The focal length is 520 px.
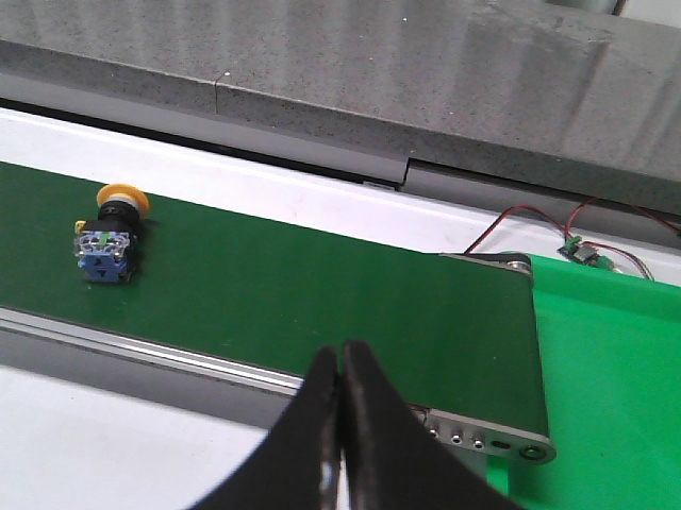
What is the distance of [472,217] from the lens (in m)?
0.604

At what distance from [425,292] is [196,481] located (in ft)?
0.685

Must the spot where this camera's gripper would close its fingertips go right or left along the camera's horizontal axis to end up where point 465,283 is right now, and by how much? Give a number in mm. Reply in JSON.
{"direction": "right", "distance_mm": 99}

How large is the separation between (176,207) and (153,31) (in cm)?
34.7

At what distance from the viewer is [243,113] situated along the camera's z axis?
59.5cm

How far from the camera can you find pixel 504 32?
844mm

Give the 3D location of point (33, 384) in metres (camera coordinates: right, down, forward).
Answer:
(-0.223, 0.104, 0.389)

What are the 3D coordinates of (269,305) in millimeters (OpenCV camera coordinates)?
(-49, 46, 379)

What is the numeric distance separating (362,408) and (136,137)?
64.0 centimetres

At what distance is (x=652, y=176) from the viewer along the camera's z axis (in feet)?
1.768

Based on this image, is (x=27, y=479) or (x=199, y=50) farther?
(x=199, y=50)

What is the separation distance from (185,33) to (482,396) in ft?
1.908

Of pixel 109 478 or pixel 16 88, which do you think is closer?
pixel 109 478

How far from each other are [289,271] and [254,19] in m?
0.494

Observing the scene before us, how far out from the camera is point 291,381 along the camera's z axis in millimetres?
339

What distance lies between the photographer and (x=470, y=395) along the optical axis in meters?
0.340

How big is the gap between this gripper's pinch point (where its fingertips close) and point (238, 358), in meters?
0.240

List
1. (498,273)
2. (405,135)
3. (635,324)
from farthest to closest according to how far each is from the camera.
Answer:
1. (405,135)
2. (635,324)
3. (498,273)

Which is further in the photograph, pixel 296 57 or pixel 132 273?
pixel 296 57

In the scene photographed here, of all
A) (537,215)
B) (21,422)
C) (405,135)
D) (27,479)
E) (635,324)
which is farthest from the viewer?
(537,215)

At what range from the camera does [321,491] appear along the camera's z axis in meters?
0.063

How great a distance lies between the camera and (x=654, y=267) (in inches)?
22.35

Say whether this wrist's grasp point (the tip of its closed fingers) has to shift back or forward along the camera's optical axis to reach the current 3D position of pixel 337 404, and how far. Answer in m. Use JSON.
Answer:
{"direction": "back", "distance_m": 0.028}

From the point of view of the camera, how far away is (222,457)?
0.366m

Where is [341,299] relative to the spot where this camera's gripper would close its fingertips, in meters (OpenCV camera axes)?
(0.000, 0.010, 0.275)

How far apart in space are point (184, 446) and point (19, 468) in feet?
0.340

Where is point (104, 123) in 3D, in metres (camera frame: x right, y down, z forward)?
(-0.287, -0.147, 0.652)
